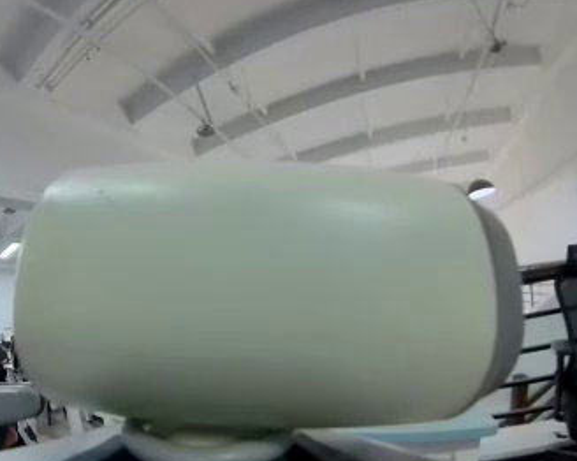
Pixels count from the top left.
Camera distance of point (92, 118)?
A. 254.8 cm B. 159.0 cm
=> A. 254.8 cm
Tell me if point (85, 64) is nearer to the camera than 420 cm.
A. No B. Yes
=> B. Yes
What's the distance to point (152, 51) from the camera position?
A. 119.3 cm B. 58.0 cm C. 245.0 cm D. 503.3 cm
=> C. 245.0 cm
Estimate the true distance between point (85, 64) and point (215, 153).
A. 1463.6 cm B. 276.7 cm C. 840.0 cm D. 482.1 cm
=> B. 276.7 cm
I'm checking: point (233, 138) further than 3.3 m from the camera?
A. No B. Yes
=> B. Yes
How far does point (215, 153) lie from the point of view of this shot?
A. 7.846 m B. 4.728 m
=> B. 4.728 m
